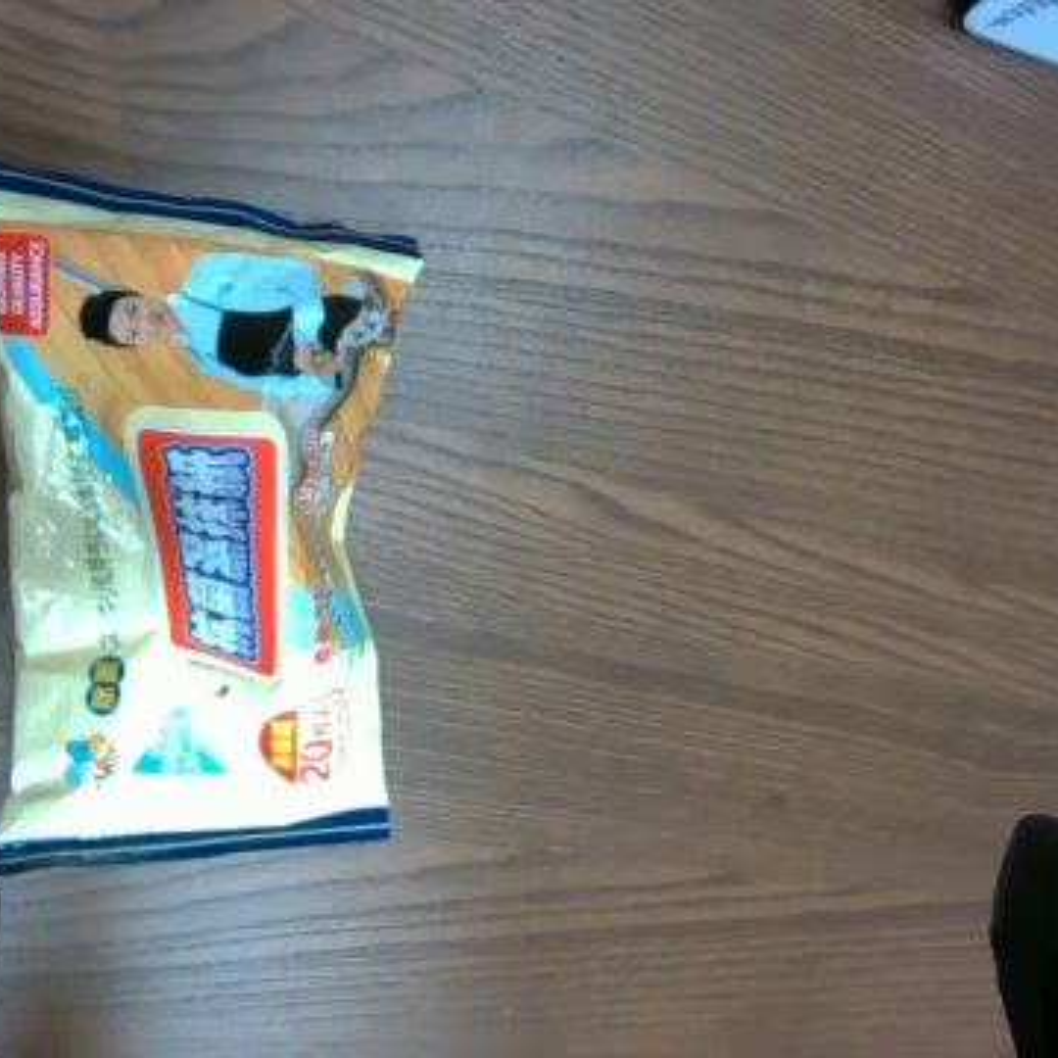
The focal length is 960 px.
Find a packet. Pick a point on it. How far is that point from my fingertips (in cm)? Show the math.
Where the fingertips would meet: at (467, 869), depth: about 9.5 cm
Packet: at (189, 318), depth: about 27.9 cm
Forward = object depth - fingertip depth = 27.9 - 9.5 = 18.4 cm
Right of the fingertips: about -8.3 cm
Down from the fingertips: about -9.6 cm
Total distance = sqrt(forward^2 + right^2 + down^2) = sqrt(18.4^2 + (-8.3)^2 + (-9.6)^2) = 22.4 cm
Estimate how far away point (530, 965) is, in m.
0.43
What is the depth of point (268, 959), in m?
0.39
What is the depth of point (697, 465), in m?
0.39
